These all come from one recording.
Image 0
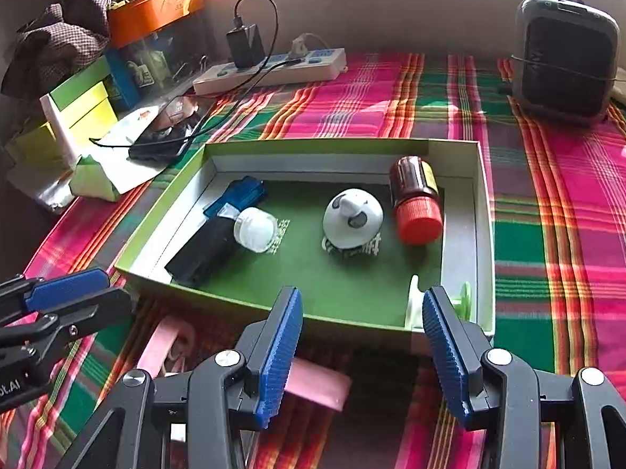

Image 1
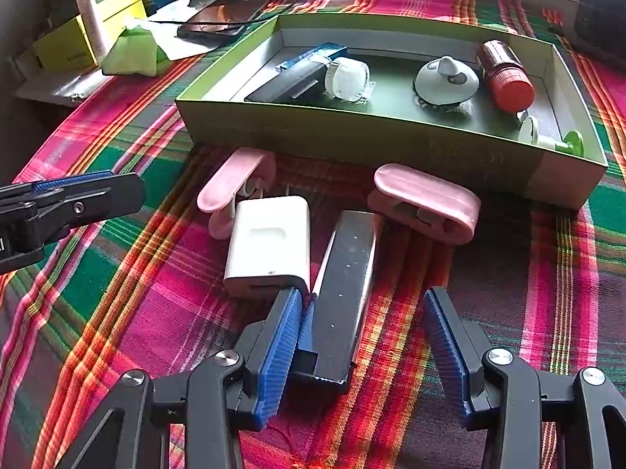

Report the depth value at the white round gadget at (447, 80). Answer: 19.3 cm
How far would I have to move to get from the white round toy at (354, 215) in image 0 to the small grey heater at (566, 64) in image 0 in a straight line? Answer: 26.5 cm
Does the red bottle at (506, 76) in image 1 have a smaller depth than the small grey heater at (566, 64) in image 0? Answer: yes
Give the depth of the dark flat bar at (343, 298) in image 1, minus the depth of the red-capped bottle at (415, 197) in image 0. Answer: -8.1 cm
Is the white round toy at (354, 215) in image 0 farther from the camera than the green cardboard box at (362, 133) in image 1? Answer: yes
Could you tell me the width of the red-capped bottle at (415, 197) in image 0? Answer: 2.9 cm
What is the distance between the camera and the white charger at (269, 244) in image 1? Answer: 12.2 cm
